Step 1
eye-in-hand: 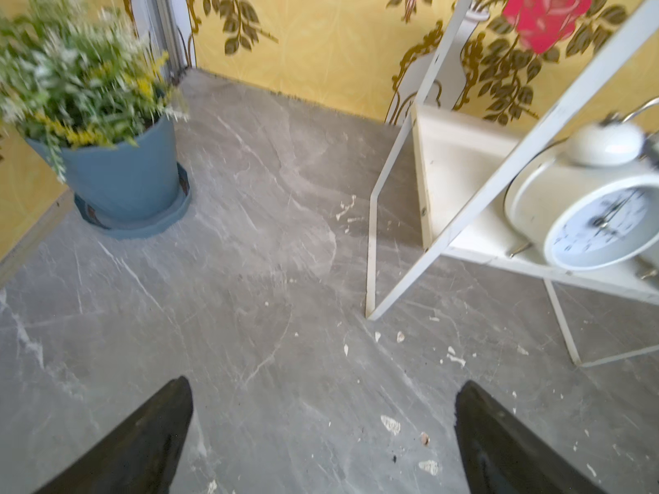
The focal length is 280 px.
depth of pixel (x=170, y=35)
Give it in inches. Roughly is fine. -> The z-distance from the camera to pixel (x=170, y=35) is 20 inches.
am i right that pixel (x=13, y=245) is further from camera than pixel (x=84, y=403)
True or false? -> True
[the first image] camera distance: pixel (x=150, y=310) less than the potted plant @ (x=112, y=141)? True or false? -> False
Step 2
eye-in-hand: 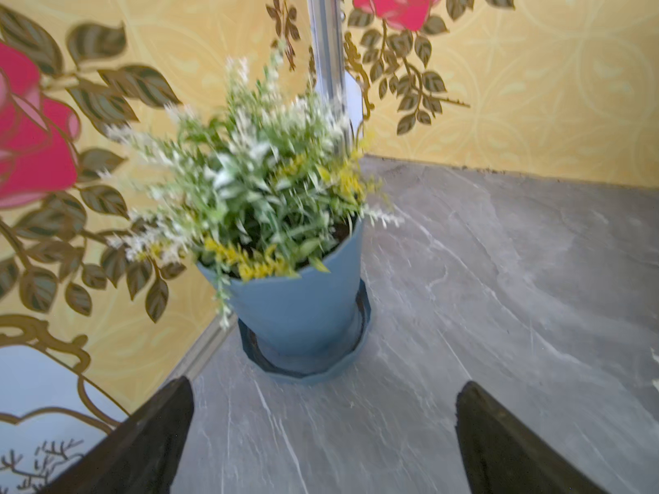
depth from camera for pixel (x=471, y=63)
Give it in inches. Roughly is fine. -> The depth of pixel (x=471, y=63) is 16 inches.
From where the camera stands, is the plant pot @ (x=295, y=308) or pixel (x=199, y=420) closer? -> Checking the plant pot @ (x=295, y=308) against pixel (x=199, y=420), the one with less depth is the plant pot @ (x=295, y=308).
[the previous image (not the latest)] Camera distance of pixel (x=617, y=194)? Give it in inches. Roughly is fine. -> The camera sees pixel (x=617, y=194) at a depth of 7 inches.
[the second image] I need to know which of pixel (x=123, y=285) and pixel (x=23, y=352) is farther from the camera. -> Measured from the camera, the farther of pixel (x=123, y=285) and pixel (x=23, y=352) is pixel (x=123, y=285).
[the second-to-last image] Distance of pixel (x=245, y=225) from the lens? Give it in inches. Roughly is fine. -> Pixel (x=245, y=225) lies at roughly 15 inches from the camera.
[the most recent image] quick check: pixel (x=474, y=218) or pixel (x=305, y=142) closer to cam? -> For pixel (x=474, y=218) versus pixel (x=305, y=142), closer to the camera is pixel (x=305, y=142).
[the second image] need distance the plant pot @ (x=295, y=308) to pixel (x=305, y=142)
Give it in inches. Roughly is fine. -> From the plant pot @ (x=295, y=308) to pixel (x=305, y=142) it is 4 inches.
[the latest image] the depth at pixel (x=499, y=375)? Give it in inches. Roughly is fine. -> From the lens, pixel (x=499, y=375) is about 9 inches away.
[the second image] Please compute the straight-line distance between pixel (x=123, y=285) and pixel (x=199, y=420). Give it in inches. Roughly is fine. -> distance from pixel (x=123, y=285) to pixel (x=199, y=420) is roughly 5 inches
